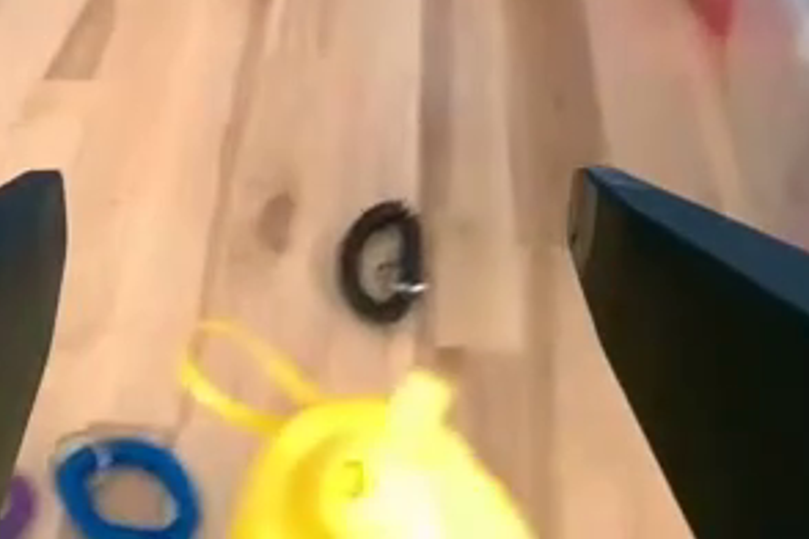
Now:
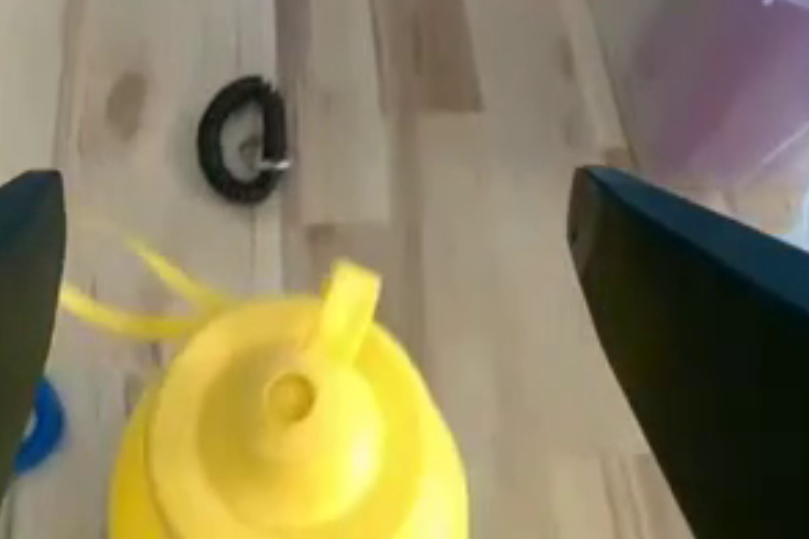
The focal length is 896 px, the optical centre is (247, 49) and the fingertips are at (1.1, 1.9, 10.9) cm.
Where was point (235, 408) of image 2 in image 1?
[312, 487]
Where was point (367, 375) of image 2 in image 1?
[424, 465]
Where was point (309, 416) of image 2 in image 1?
[366, 495]
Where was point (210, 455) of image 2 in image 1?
[289, 528]
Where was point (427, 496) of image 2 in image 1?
out of view
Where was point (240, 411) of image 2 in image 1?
[315, 489]
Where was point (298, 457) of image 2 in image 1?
[358, 532]
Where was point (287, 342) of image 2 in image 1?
[361, 433]
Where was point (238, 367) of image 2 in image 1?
[319, 452]
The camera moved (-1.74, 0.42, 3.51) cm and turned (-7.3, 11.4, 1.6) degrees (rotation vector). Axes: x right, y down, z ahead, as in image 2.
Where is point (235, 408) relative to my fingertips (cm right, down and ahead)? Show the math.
Match in image 1: (312, 487)
Lens distortion: small
Without the rotation = (312, 487) rotated by (7.3, -11.4, -1.6) degrees = (144, 355)
Parallax in x = 144 - 235 = -91 px
Pixels from centre = 144 - 247 = -103 px
Depth = (focal length * move right - pixels from centre * move ahead) / parallax = (896 * (-1.74) - (-103) * 3.51) / (-91) = (-1559.04 - (-361.53)) / (-91) = -1197.51 / (-91) = 13.2 cm
Right of the camera = (x - centre x) * depth / focal length = (235 - 247) * 13.2 / 896 = -0.2 cm
Down from the camera = (y - centre y) * depth / focal length = (408 - 49) * 13.2 / 896 = 5.3 cm
Offset = (right, down, depth) - fingertips = (-0.2, 5.3, 13.2) - (1.1, 1.9, 10.9) = (-1.3, 3.4, 2.3) cm
Between the fingers? no
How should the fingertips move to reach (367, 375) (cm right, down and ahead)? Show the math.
Match in image 1: (424, 465)
Lens distortion: small
Without the rotation = (424, 465) rotated by (7.3, -11.4, -1.6) degrees = (248, 324)
Parallax in x = 248 - 367 = -119 px
Pixels from centre = 248 - 247 = 1 px
Depth = (focal length * move right - pixels from centre * move ahead) / parallax = (896 * (-1.74) - 1 * 3.51) / (-119) = (-1559.04 - 3.51) / (-119) = -1562.55 / (-119) = 13.1 cm
Right of the camera = (x - centre x) * depth / focal length = (367 - 247) * 13.1 / 896 = 1.8 cm
Down from the camera = (y - centre y) * depth / focal length = (375 - 49) * 13.1 / 896 = 4.8 cm
Offset = (right, down, depth) - fingertips = (1.8, 4.8, 13.1) - (1.1, 1.9, 10.9) = (0.7, 2.9, 2.2) cm
Between the fingers? no
